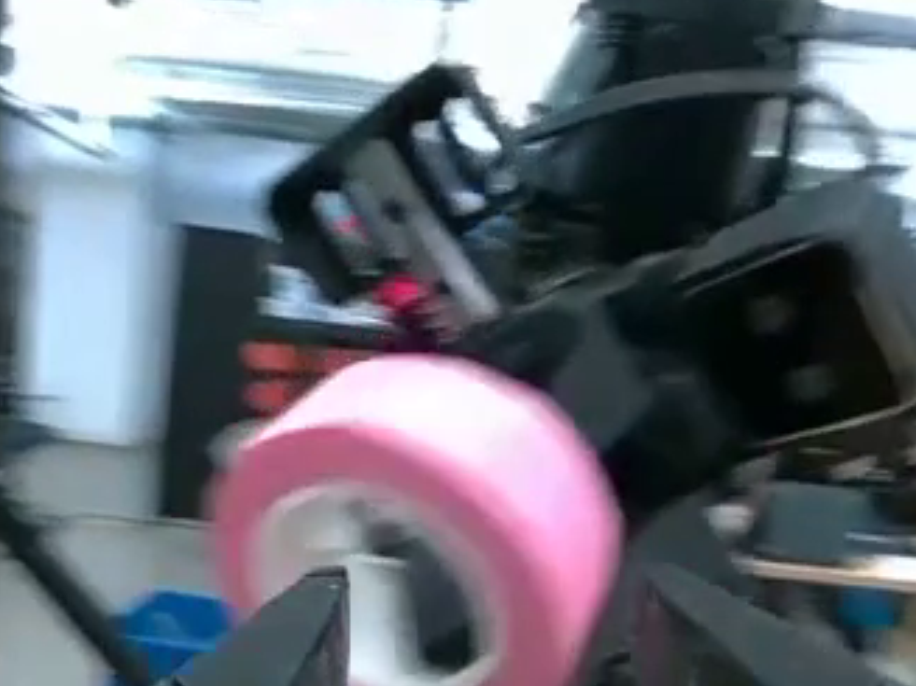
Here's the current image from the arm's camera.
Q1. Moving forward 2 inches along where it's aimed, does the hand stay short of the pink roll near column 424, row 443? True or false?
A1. false

